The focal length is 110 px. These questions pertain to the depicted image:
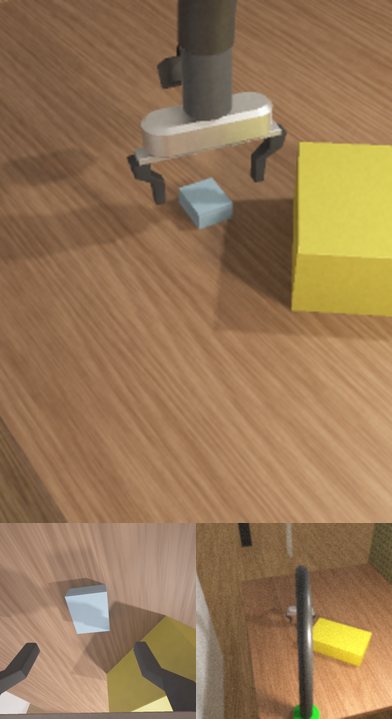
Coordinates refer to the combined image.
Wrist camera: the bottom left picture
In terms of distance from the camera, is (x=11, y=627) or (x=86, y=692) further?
(x=86, y=692)

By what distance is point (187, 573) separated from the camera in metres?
0.10

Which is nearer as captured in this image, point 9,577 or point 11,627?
point 9,577

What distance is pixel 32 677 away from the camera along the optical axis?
21.1cm

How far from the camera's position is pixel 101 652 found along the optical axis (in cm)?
16.5

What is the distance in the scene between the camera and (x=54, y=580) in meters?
0.10

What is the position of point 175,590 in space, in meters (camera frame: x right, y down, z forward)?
(0.077, -0.030, 0.107)

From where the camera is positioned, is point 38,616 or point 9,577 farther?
point 38,616

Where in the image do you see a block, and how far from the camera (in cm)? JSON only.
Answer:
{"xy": [88, 609], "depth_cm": 9.7}

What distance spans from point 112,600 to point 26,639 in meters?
0.12

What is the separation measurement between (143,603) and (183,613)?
0.167 ft

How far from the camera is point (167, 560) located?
9.0 centimetres

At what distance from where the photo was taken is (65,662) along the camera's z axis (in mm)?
181

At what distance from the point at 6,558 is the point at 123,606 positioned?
113 mm

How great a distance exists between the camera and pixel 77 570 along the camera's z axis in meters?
0.10

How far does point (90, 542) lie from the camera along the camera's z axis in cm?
8.3

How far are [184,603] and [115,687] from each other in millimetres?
147

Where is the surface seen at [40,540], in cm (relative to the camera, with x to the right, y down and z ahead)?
(-4.3, -6.1, 8.2)
